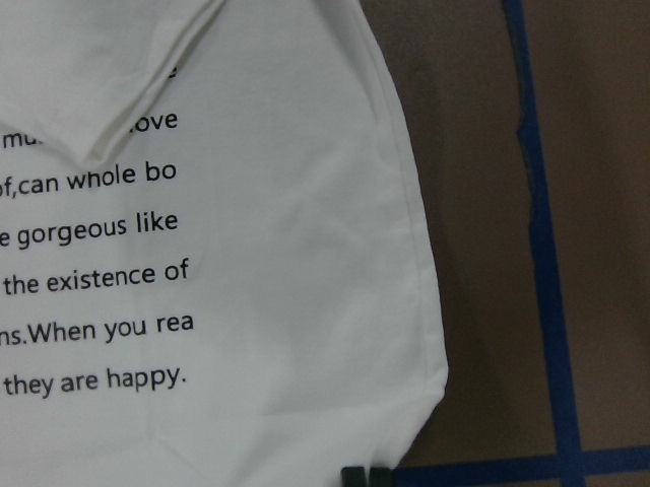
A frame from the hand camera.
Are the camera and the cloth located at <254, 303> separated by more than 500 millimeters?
no
